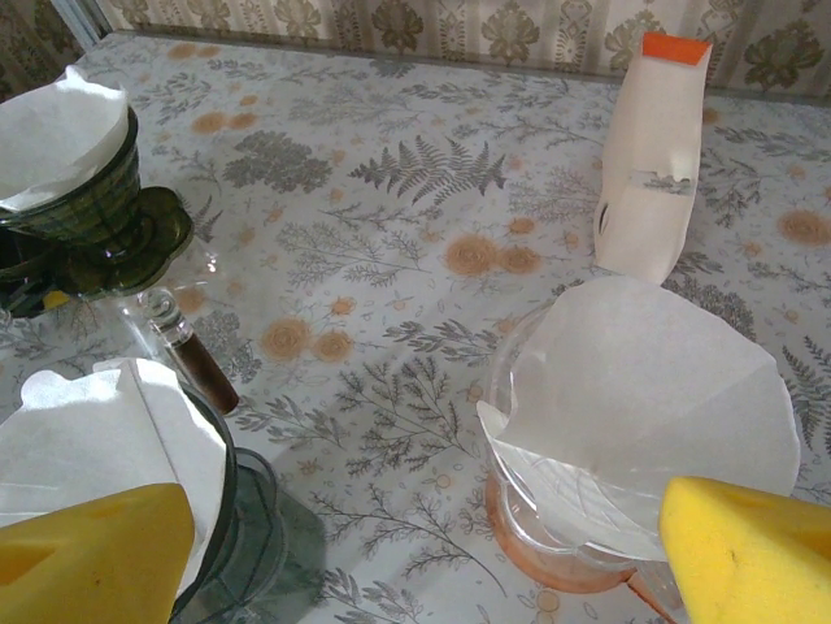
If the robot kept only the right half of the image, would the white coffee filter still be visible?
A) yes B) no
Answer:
A
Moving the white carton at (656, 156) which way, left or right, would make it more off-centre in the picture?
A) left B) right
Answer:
B
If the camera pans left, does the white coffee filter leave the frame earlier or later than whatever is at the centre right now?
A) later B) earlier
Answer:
B
